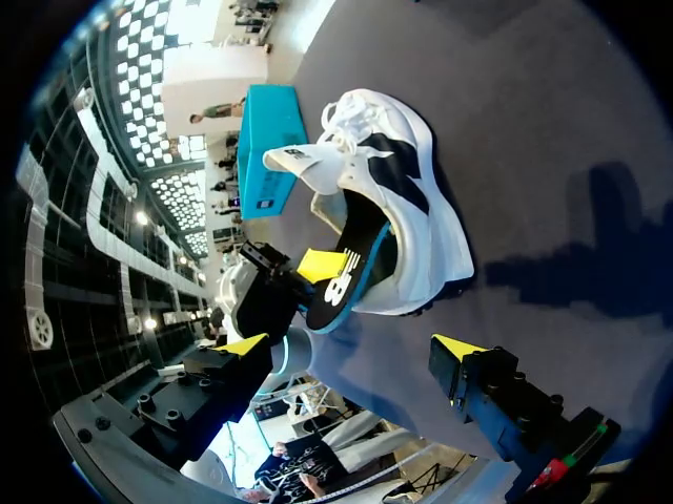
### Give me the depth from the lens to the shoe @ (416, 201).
7.2 in.

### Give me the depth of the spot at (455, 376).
2.9 in.

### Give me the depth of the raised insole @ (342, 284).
6.6 in.

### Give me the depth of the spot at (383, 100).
8.1 in.

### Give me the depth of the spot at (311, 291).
9.6 in.

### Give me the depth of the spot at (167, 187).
189.2 in.

